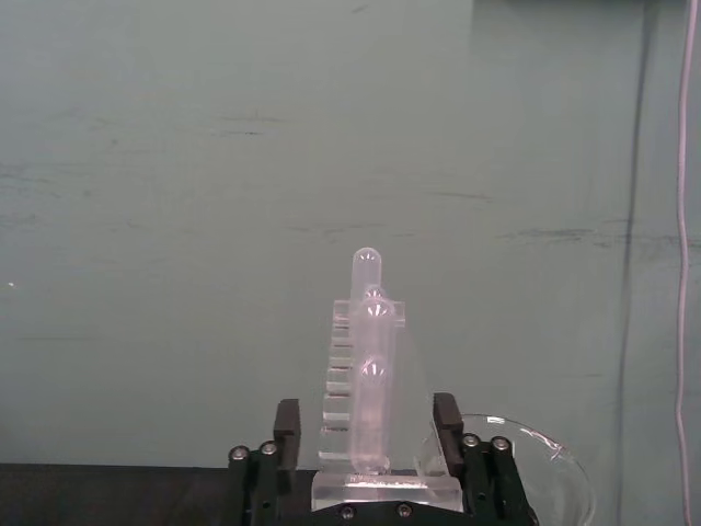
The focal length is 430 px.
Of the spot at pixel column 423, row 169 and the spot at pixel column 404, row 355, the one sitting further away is the spot at pixel column 404, row 355.
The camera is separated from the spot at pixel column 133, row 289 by 60.8 cm.
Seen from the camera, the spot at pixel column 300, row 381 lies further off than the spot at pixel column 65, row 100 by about 13.4 cm.
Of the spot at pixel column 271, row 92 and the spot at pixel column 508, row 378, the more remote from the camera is the spot at pixel column 508, row 378.
